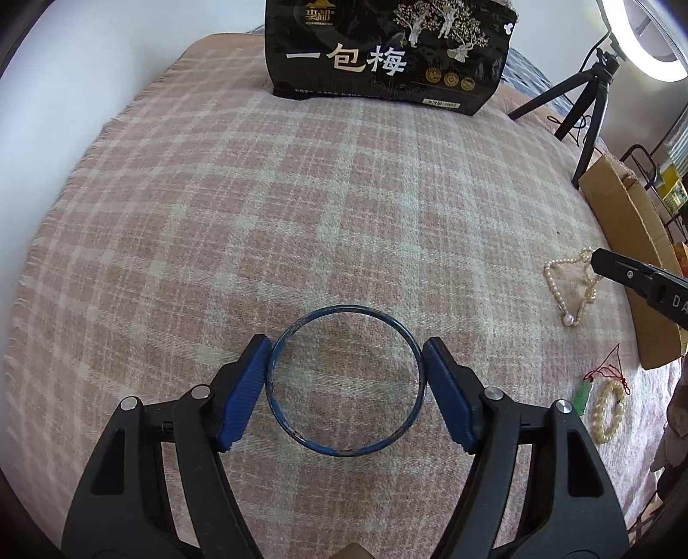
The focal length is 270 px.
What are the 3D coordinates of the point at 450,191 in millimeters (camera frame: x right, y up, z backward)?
(78, 59, -179)

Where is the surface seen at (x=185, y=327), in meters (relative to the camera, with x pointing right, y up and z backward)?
(-0.083, -0.029, -0.118)

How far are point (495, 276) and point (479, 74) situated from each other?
21.3cm

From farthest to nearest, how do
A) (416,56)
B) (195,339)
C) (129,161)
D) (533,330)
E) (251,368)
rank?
(416,56)
(129,161)
(533,330)
(195,339)
(251,368)

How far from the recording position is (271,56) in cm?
17.0

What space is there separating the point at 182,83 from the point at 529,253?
1.356 ft

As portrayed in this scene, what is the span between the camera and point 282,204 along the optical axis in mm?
155

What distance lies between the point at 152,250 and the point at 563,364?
28.2 centimetres

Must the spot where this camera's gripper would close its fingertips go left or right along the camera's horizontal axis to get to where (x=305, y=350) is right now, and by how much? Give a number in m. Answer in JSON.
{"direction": "left", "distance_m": 0.019}

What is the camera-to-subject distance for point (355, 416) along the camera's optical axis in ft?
0.37

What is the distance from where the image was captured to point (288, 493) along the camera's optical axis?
0.09m

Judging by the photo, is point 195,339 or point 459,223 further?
point 459,223

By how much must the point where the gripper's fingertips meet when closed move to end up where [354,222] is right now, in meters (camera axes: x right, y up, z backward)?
(0.006, 0.064, -0.025)

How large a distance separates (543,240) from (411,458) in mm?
189

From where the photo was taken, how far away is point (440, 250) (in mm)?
155

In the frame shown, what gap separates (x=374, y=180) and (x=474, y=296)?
3.92 inches

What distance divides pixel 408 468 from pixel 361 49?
305 mm

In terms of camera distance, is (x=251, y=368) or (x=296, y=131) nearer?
(x=251, y=368)

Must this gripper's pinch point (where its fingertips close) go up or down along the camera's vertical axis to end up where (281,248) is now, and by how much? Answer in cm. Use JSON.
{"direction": "up", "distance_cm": 4.7}

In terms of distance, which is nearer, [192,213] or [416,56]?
[192,213]

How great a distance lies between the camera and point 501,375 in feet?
0.41

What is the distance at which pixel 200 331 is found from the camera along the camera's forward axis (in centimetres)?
11.9

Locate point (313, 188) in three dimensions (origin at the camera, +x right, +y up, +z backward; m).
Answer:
(-0.020, 0.053, -0.164)

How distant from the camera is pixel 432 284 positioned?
145mm

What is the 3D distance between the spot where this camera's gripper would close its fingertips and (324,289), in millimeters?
28

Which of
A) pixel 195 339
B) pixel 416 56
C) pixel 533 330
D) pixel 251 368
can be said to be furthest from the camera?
pixel 416 56

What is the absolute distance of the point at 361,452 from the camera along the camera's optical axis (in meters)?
0.10
